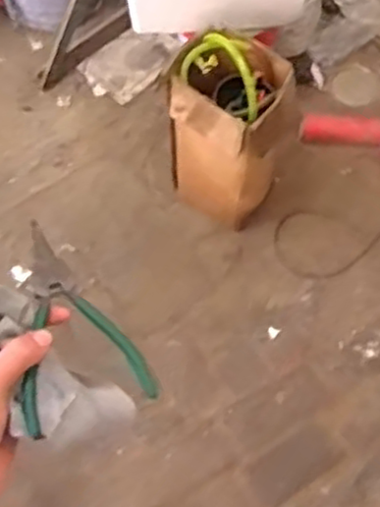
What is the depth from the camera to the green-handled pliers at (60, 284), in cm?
51.1
